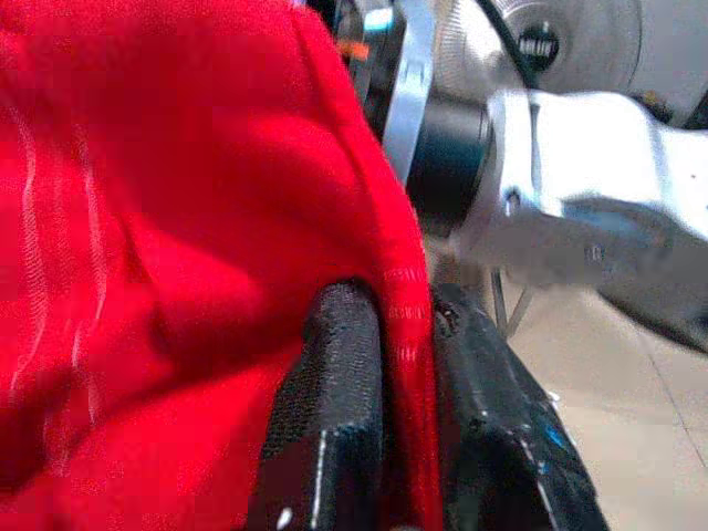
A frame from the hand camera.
**Question:** How far back from the lens is point column 179, row 290 (centimeters)? Reply in plain English.
**Answer:** It's 10.0 cm away.

**Question:** How far back from the lens is point column 344, row 254 (centimeters)? Reply in plain English.
**Answer:** It's 8.8 cm away.

**Question:** How far back from the lens is point column 51, row 256 (centimeters)? Reply in plain English.
**Answer:** It's 10.6 cm away.

**Question:** How far back from the lens is point column 679, row 145 (centimeters)? Reply in plain English.
**Answer:** It's 13.7 cm away.

**Question:** How far back from the lens is point column 416, row 132 (centimeters)? Reply in plain English.
**Answer:** It's 12.8 cm away.

**Question:** How far back from the lens is point column 176, row 77 (centimeters)? Reply in plain English.
**Answer:** It's 9.3 cm away.

